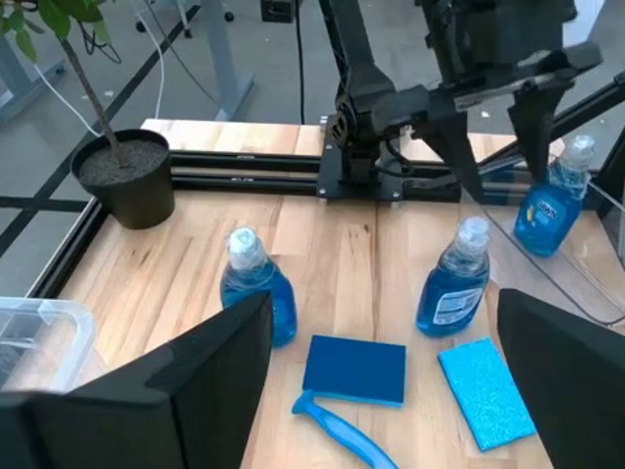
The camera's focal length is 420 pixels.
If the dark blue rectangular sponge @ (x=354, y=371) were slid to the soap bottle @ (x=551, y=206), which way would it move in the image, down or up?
up

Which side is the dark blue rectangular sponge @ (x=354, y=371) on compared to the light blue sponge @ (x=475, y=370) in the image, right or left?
left

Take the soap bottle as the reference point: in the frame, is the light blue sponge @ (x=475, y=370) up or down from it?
down

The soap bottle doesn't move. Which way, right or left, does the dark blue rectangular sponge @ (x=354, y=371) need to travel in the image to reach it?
right

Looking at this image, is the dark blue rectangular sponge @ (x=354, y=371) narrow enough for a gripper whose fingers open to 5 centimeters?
No.

